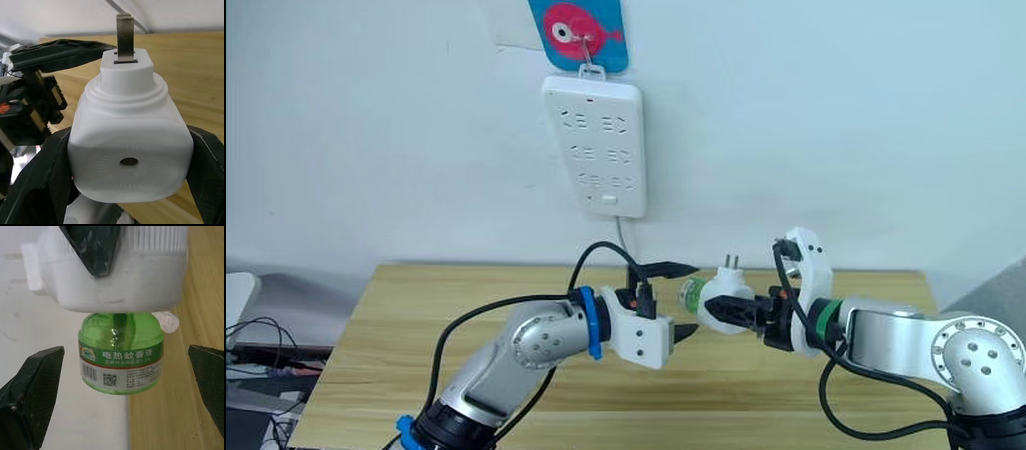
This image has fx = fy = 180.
### Based on this photo, what's the distance between the spot at (28, 136) and the spot at (123, 143)? Use inches. Leave out the unit.
3.6

### distance camera the mosquito repellent heater located at (129, 145)
Use inches. Leave out the unit.
2.9

### Quick one: the spot at (106, 112) or the spot at (28, 136), which is farther out from the camera?
spot at (28, 136)

### How much farther from the camera is the spot at (220, 32) than the spot at (123, 143)? Use inches. Leave out the unit.
7.2

### Work out how far the spot at (56, 100) is from the camera's viewpoint. Use inches. Leave out the unit.
6.5

### Calculate the distance from the spot at (38, 168) to the mosquito repellent heater located at (129, 145). Use inches. Leave out the unit.
1.4

### How far does the spot at (38, 168) lie from the point of view of this shot? Use inches. Leave out the unit.
2.5

### In this image, is the spot at (120, 106) over 7 in away from the camera?
Nope

